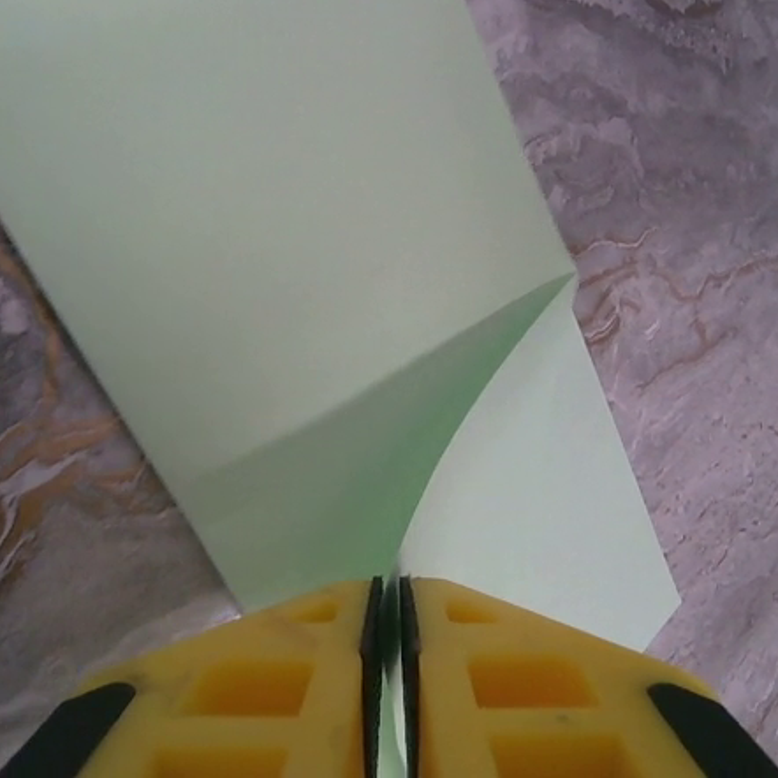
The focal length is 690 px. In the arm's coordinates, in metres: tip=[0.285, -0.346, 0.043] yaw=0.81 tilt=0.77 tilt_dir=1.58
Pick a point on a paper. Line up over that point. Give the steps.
Paper: pixel (242, 148)
Where the gripper would land: (298, 573)
Gap right in the image ≈ -0.012 m
Gap up in the image ≈ 0.070 m
Image right, in the arm's axes = (cos(yaw), sin(yaw)) = (cos(0.81), sin(0.81)) = (0.689, 0.724)
Image up, in the arm's axes = (-sin(yaw), cos(yaw)) = (-0.724, 0.689)
Move = gap right * image right + gap up * image up = -0.012 * (0.689, 0.724) + 0.070 * (-0.724, 0.689) = (-0.059, 0.040) m
Goal = tip + move = (0.285, -0.346) + (-0.059, 0.040) = (0.226, -0.306) m
Distance to move = sqrt((-0.059)^2 + 0.040^2) = 0.071 m
Lined up before the move (within 0.02 m)? 0.071 >= 0.02, so no
